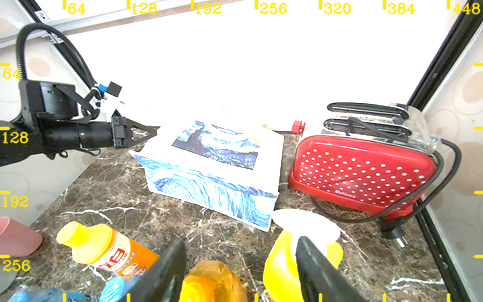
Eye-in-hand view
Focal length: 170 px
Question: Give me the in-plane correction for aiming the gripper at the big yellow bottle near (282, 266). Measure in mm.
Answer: 47 mm right / 111 mm down

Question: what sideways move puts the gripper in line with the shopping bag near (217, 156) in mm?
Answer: 65 mm left

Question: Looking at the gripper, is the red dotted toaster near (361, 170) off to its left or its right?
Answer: Right

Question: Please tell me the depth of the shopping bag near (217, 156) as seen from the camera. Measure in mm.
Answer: ~443 mm

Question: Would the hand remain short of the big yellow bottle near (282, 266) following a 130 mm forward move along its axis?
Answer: Nope

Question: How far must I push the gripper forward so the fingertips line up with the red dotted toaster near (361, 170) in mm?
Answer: ~226 mm

